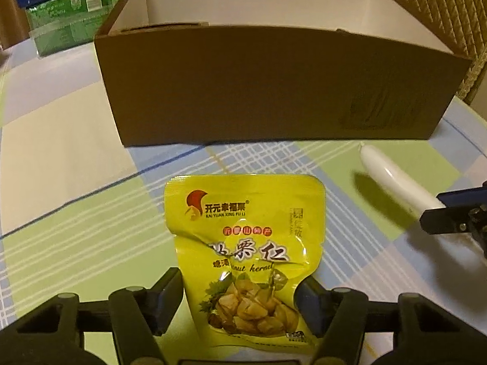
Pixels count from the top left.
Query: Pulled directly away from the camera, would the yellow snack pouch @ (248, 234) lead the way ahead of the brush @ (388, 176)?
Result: no
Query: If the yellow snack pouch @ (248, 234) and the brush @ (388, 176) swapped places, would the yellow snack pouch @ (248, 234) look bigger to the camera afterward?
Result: no
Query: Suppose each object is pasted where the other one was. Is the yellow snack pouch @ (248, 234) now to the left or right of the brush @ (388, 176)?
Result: right
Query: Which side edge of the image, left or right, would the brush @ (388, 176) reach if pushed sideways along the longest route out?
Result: left
